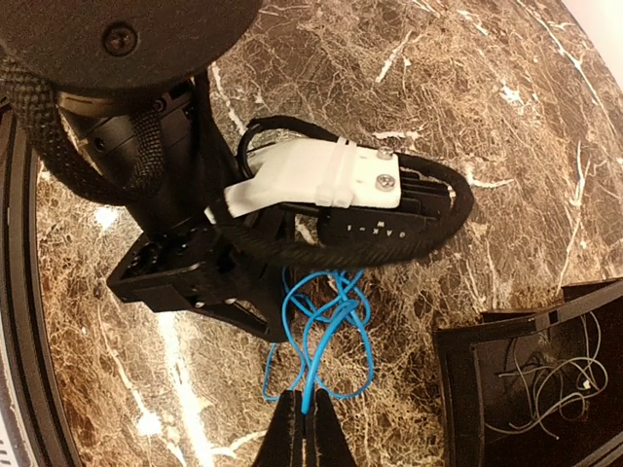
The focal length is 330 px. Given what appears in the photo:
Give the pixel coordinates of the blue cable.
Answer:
[321, 331]

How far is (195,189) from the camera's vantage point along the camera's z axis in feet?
0.431

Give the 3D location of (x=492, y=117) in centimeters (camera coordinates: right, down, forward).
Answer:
(17.3, -10.7, 25.8)

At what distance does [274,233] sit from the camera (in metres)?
0.147

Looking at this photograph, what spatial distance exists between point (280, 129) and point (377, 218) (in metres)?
0.154

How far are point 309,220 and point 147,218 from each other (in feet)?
0.408

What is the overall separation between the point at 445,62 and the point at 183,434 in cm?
38.5

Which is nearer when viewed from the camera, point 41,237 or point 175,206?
point 175,206

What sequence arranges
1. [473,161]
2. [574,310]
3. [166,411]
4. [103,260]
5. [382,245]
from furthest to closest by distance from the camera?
[473,161] → [103,260] → [166,411] → [574,310] → [382,245]

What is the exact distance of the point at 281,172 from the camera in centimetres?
12.9

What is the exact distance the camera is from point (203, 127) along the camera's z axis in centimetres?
12.7

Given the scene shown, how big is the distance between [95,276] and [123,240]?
0.120ft

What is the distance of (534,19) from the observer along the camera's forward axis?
0.296 meters

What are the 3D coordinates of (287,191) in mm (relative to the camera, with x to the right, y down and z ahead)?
(-6, -16, 126)

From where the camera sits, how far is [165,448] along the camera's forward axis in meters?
0.197

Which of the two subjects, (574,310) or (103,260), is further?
(103,260)

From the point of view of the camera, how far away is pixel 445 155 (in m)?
0.248

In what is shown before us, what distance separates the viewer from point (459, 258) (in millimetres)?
231
